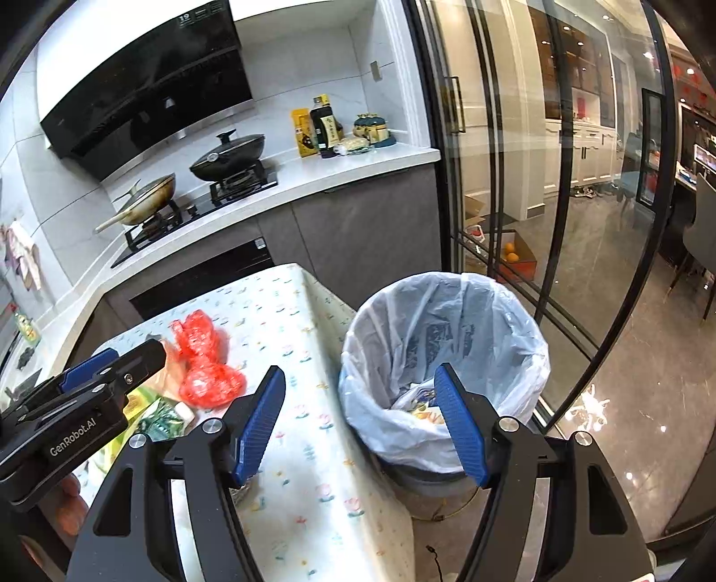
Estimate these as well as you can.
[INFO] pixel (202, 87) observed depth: 0.783 m.
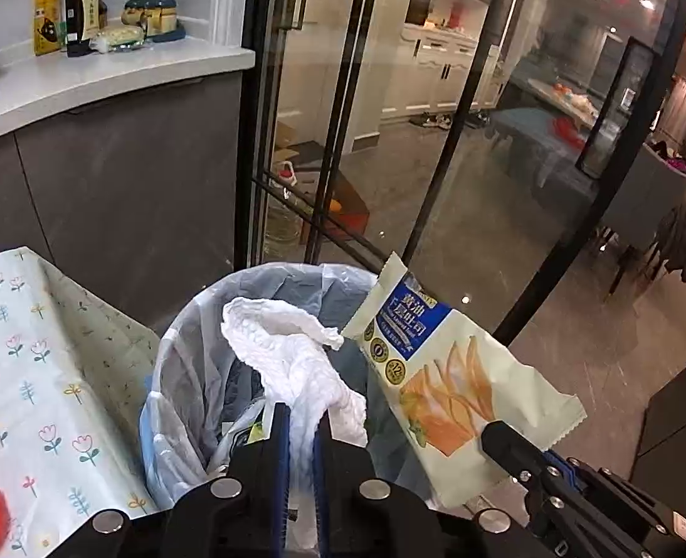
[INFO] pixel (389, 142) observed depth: 0.692 m.
